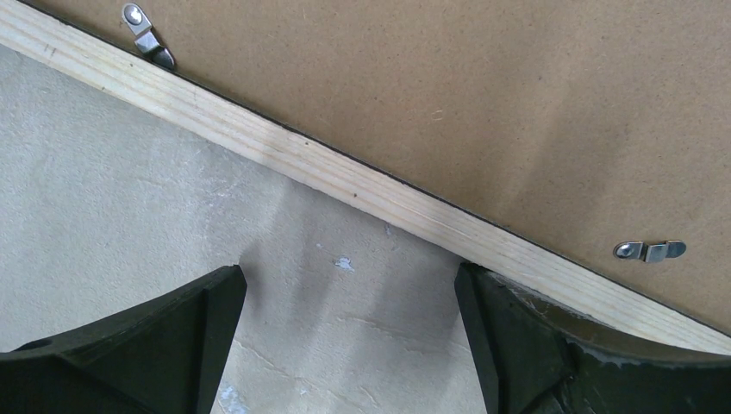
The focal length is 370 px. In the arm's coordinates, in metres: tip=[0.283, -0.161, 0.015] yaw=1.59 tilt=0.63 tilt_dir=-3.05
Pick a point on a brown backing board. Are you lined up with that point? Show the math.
Brown backing board: at (544, 109)
Where the gripper would land if it went straight down: (352, 270)
Gap right in the image: about 0.068 m
Gap up in the image: about 0.064 m
Image right, in the arm's axes = (cos(yaw), sin(yaw)) = (cos(1.59), sin(1.59)) = (-0.019, 1.000)
Image up, in the arm's axes = (-sin(yaw), cos(yaw)) = (-1.000, -0.019)
Move = gap right * image right + gap up * image up = 0.068 * (-0.019, 1.000) + 0.064 * (-1.000, -0.019) = (-0.065, 0.067) m
New position = tip + move = (0.283, -0.161) + (-0.065, 0.067) = (0.218, -0.094) m
Distance to move = sqrt((-0.065)^2 + 0.067^2) = 0.093 m
Lined up (within 0.02 m)? 0.093 >= 0.02, so no
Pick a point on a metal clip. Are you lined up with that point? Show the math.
Metal clip: at (653, 254)
Where the gripper would land if it went straight down: (352, 270)
Gap right in the image: about 0.115 m
Gap up in the image: about 0.012 m
Image right, in the arm's axes = (cos(yaw), sin(yaw)) = (cos(1.59), sin(1.59)) = (-0.019, 1.000)
Image up, in the arm's axes = (-sin(yaw), cos(yaw)) = (-1.000, -0.019)
Move = gap right * image right + gap up * image up = 0.115 * (-0.019, 1.000) + 0.012 * (-1.000, -0.019) = (-0.014, 0.115) m
New position = tip + move = (0.283, -0.161) + (-0.014, 0.115) = (0.269, -0.046) m
Distance to move = sqrt((-0.014)^2 + 0.115^2) = 0.116 m
Lined up (within 0.02 m)? 0.116 >= 0.02, so no
